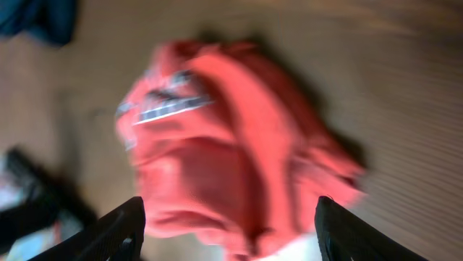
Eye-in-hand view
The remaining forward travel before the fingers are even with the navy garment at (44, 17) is 30 centimeters.
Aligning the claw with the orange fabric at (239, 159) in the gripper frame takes 1 centimeter right and 3 centimeters down.
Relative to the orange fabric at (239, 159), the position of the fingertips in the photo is lower.
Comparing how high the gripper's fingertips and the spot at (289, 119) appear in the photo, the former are lower.
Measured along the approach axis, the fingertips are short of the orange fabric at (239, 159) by 10 centimeters.
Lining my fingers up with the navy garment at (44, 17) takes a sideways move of 27 centimeters left.
